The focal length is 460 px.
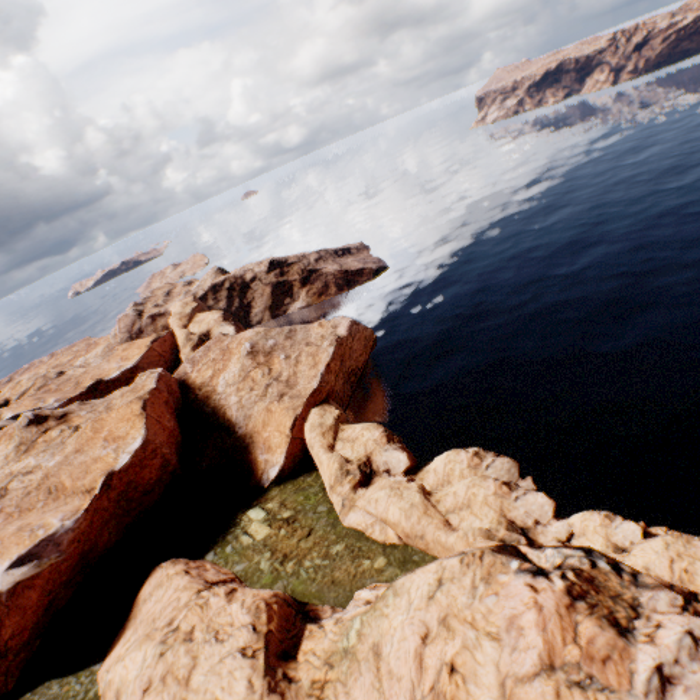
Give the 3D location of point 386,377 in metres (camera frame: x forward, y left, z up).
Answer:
(56.04, -4.33, -3.55)

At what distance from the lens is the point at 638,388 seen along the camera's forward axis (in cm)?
3963

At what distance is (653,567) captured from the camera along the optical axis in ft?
74.6

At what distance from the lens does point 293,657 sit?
2304cm

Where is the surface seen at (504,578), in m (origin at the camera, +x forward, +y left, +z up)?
(19.91, -6.79, -10.12)

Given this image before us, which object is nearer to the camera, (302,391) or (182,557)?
(182,557)

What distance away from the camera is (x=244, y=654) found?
22.6 m

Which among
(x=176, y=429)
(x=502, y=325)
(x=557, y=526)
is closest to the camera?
(x=557, y=526)

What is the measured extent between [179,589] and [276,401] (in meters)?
22.5

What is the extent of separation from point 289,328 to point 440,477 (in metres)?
30.1

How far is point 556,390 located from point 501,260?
1378 inches

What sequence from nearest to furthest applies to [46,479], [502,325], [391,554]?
[391,554] < [46,479] < [502,325]

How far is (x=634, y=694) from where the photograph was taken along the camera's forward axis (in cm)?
1605

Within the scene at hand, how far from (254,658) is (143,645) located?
25.9ft

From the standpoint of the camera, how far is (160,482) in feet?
145

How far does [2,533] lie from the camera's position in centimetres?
3318

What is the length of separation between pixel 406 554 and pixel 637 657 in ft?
52.9

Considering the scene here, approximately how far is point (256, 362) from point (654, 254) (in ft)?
167

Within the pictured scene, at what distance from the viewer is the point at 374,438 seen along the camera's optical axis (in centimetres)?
4084

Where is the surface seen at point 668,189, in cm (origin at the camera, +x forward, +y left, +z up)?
(7285, -4883, 2423)

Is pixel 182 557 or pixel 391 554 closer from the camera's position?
pixel 391 554

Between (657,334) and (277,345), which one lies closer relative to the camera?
(657,334)

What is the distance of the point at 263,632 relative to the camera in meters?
23.6
